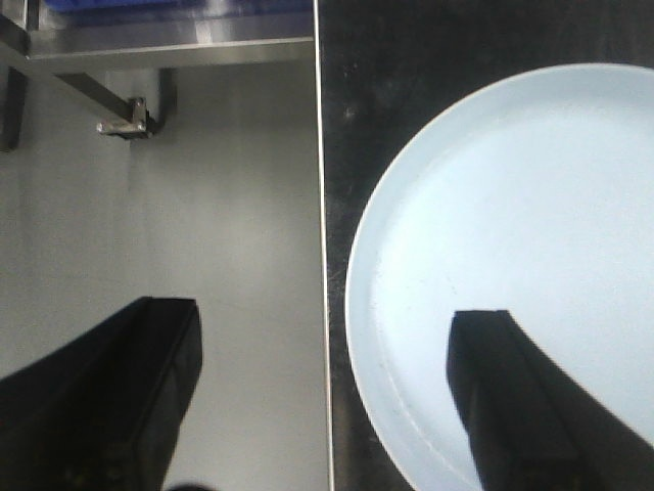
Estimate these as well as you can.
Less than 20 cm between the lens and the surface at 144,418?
Yes
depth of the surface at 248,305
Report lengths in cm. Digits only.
103.1
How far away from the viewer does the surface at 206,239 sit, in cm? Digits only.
106.1
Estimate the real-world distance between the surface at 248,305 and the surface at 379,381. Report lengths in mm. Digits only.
853
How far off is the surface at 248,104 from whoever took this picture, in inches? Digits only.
43.3
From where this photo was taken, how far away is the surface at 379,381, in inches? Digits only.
7.9
